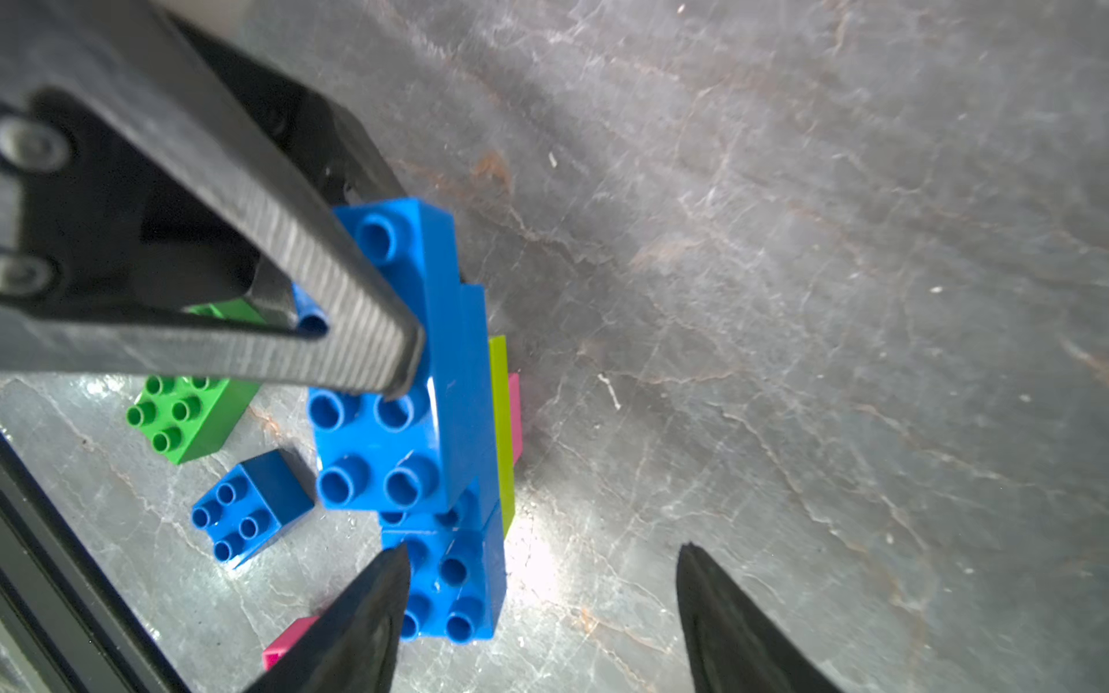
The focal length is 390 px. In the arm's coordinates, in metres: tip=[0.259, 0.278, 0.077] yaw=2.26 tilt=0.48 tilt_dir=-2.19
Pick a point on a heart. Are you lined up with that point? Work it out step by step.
Heart: at (420, 443)
Spot straight below the gripper: (568, 475)
Error right in the picture ~ -0.026 m
Error up in the picture ~ 0.030 m
Picture right, in the arm's axes = (cos(yaw), sin(yaw)) = (cos(2.26), sin(2.26)) = (-0.636, 0.772)
Picture up, in the arm's axes = (-sin(yaw), cos(yaw)) = (-0.772, -0.636)
Move = error right * picture right + error up * picture up = -0.026 * (-0.636, 0.772) + 0.030 * (-0.772, -0.636) = (-0.007, -0.039) m
New position = tip + move = (0.259, 0.278) + (-0.007, -0.039) = (0.252, 0.239) m
Distance to move = sqrt((-0.007)**2 + (-0.039)**2) = 0.040 m
Lined up (within 0.02 m)? 0.040 >= 0.02, so no
